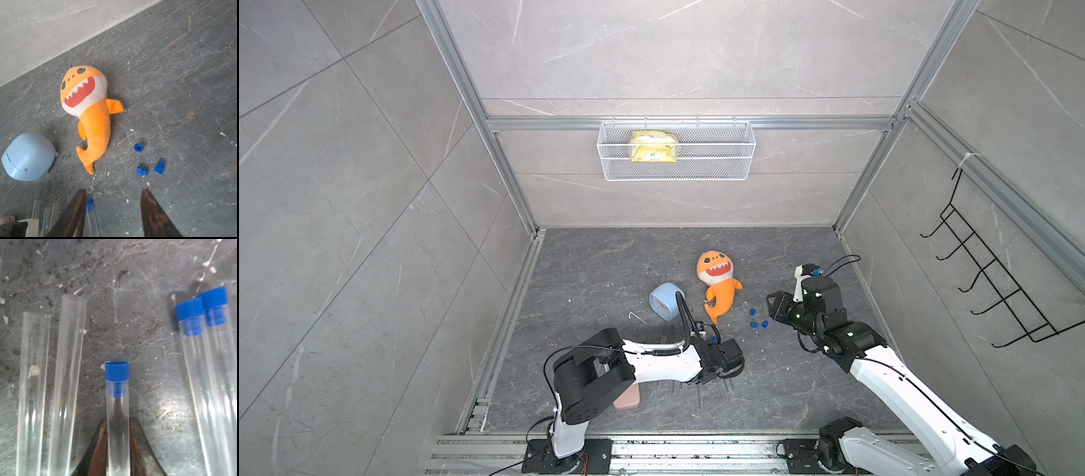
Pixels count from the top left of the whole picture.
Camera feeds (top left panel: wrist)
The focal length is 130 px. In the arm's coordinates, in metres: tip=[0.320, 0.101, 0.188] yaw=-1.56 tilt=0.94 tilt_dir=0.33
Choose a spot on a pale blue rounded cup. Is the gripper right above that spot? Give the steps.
Pale blue rounded cup: pixel (28, 156)
Where the gripper would land: (153, 185)
Offset right in the image ≈ -0.243 m
Offset up in the image ≈ 0.053 m
Image right, in the arm's axes = (cos(yaw), sin(yaw)) = (cos(-1.56), sin(-1.56)) = (0.011, -1.000)
Image up, in the arm's axes = (-sin(yaw), cos(yaw)) = (1.000, 0.011)
Move = offset right × image right + offset up × image up = -0.243 × (0.011, -1.000) + 0.053 × (1.000, 0.011) = (0.050, 0.244) m
New position = tip + move = (0.320, 0.101) + (0.050, 0.244) = (0.370, 0.345) m
Length of the move = √(0.050² + 0.244²) = 0.249 m
Lined up (within 0.02 m)? 0.249 ≥ 0.02, so no
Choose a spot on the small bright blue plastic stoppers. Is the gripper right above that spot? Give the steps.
Small bright blue plastic stoppers: pixel (141, 170)
Where the gripper would land: (153, 185)
Offset right in the image ≈ -0.017 m
Offset up in the image ≈ 0.023 m
Image right, in the arm's axes = (cos(yaw), sin(yaw)) = (cos(-1.56), sin(-1.56)) = (0.011, -1.000)
Image up, in the arm's axes = (-sin(yaw), cos(yaw)) = (1.000, 0.011)
Move = offset right × image right + offset up × image up = -0.017 × (0.011, -1.000) + 0.023 × (1.000, 0.011) = (0.023, 0.017) m
New position = tip + move = (0.320, 0.101) + (0.023, 0.017) = (0.343, 0.118) m
Length of the move = √(0.023² + 0.017²) = 0.029 m
Lined up (within 0.02 m)? 0.029 ≥ 0.02, so no
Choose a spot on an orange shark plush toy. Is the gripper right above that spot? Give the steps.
Orange shark plush toy: pixel (94, 123)
Where the gripper would land: (153, 185)
Offset right in the image ≈ -0.097 m
Offset up in the image ≈ 0.107 m
Image right, in the arm's axes = (cos(yaw), sin(yaw)) = (cos(-1.56), sin(-1.56)) = (0.011, -1.000)
Image up, in the arm's axes = (-sin(yaw), cos(yaw)) = (1.000, 0.011)
Move = offset right × image right + offset up × image up = -0.097 × (0.011, -1.000) + 0.107 × (1.000, 0.011) = (0.106, 0.098) m
New position = tip + move = (0.320, 0.101) + (0.106, 0.098) = (0.426, 0.199) m
Length of the move = √(0.106² + 0.098²) = 0.144 m
Lined up (within 0.02 m)? 0.144 ≥ 0.02, so no
